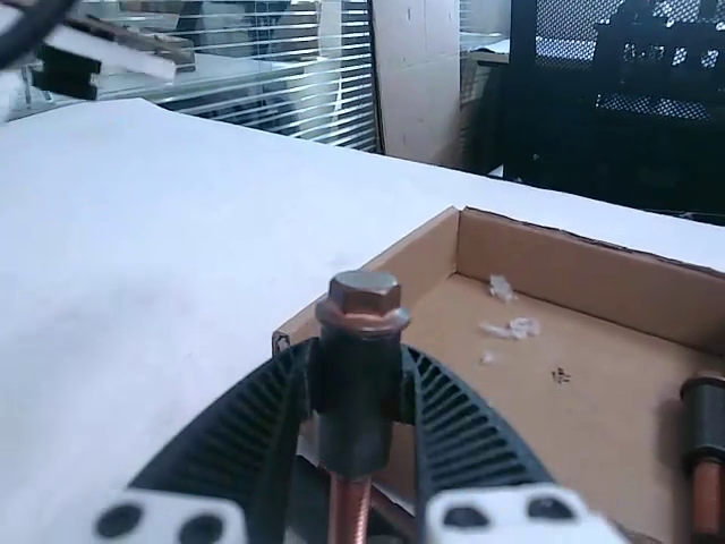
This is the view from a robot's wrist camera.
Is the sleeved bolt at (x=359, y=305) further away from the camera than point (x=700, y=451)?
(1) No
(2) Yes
(1) No
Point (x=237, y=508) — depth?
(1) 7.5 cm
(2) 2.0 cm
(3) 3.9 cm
(1) 7.5 cm
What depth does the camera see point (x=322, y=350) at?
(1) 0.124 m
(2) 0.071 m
(1) 0.124 m
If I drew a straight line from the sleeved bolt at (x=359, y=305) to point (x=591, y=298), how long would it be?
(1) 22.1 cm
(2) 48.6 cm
(1) 22.1 cm
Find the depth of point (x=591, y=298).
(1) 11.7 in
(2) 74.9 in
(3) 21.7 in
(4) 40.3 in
(1) 11.7 in
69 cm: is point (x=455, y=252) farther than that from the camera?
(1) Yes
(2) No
(2) No
